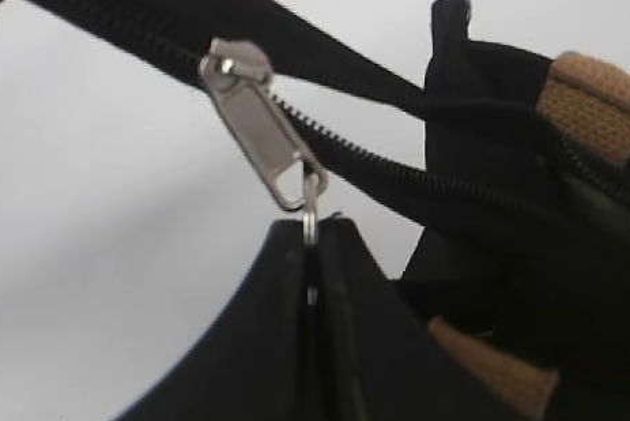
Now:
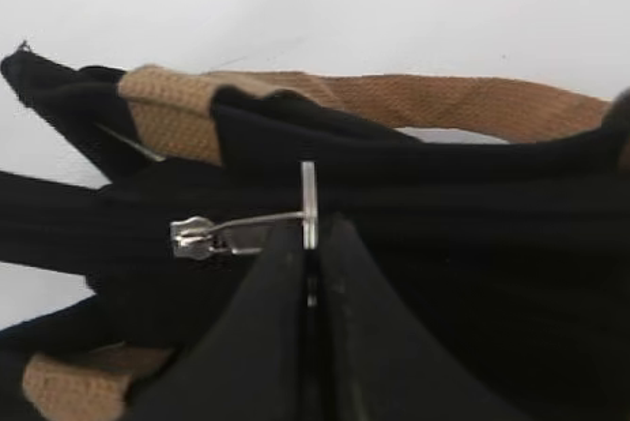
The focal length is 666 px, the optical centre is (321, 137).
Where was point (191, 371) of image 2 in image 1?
on the gripper
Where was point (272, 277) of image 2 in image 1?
on the gripper
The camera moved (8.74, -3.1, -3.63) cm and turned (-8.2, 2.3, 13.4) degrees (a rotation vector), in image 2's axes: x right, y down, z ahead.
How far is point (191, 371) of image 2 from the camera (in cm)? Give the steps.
In image 1: it moves with the camera, so can't triangulate
Estimated depth ≈ 7.4 cm
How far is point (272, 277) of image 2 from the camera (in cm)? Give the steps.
In image 1: it moves with the camera, so can't triangulate
Estimated depth ≈ 9.5 cm
